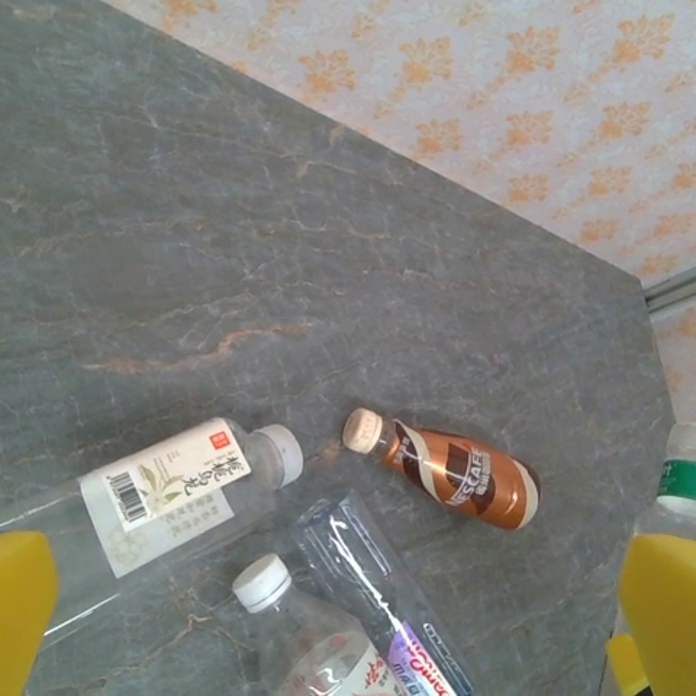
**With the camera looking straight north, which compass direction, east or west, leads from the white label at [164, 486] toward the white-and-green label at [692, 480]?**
east

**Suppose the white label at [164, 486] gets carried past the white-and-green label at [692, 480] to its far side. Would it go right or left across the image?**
right

